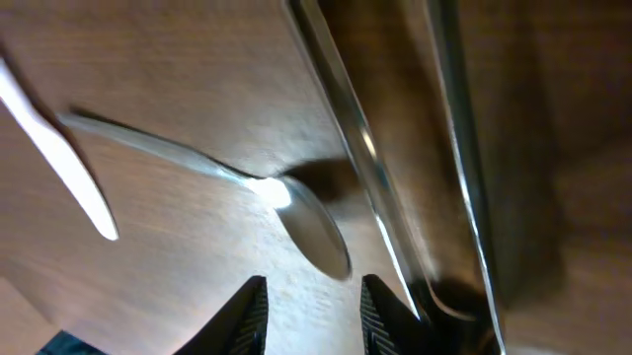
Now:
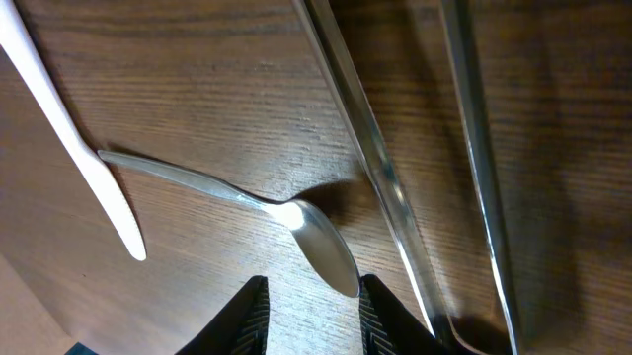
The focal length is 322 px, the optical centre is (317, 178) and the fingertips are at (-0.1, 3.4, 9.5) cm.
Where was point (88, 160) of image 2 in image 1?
[42, 129]
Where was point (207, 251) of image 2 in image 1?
[179, 226]
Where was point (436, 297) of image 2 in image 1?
[415, 260]
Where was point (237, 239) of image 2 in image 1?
[208, 210]
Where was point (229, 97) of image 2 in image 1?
[187, 49]
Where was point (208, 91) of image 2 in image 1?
[163, 43]
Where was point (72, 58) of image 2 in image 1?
[11, 13]
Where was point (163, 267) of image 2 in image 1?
[136, 246]
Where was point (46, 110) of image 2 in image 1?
out of view
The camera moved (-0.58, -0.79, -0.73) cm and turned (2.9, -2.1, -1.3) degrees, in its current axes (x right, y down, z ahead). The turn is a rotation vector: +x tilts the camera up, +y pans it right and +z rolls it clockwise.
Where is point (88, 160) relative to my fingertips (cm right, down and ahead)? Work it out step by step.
Same point in image 1: (42, 129)
Lens distortion: small
Corrected for the turn = (42, 129) rotated by (-2.9, 2.1, 1.3) degrees = (64, 141)
Disparity in x = 64 - 88 = -24 px
Pixels from centre = 64 - 317 = -253 px
Depth = (focal length * move right - pixels from centre * move ahead) / disparity = (322 * (-0.58) - (-253) * (-0.73)) / (-24) = (-186.76 - 184.69) / (-24) = -371.45 / (-24) = 15.5 cm
Right of the camera ~ -11.2 cm
Down from the camera ~ -0.9 cm
Offset = (right, down, depth) - fingertips = (-11.2, -0.9, 15.5) - (-0.1, 3.4, 9.5) = (-11.1, -4.3, 6.0) cm
Between the fingers? no
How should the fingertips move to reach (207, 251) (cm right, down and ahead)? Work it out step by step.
Same point in image 1: (179, 226)
Lens distortion: small
Corrected for the turn = (179, 226) rotated by (-2.9, 2.1, 1.3) degrees = (190, 239)
Disparity in x = 190 - 207 = -17 px
Pixels from centre = 190 - 317 = -127 px
Depth = (focal length * move right - pixels from centre * move ahead) / disparity = (322 * (-0.58) - (-127) * (-0.73)) / (-17) = (-186.76 - 92.71) / (-17) = -279.47 / (-17) = 16.4 cm
Right of the camera = (x - centre x) * depth / focal length = (207 - 317) * 16.4 / 322 = -5.6 cm
Down from the camera = (y - centre y) * depth / focal length = (251 - 178) * 16.4 / 322 = 3.7 cm
Offset = (right, down, depth) - fingertips = (-5.6, 3.7, 16.4) - (-0.1, 3.4, 9.5) = (-5.5, 0.3, 6.9) cm
Between the fingers? no
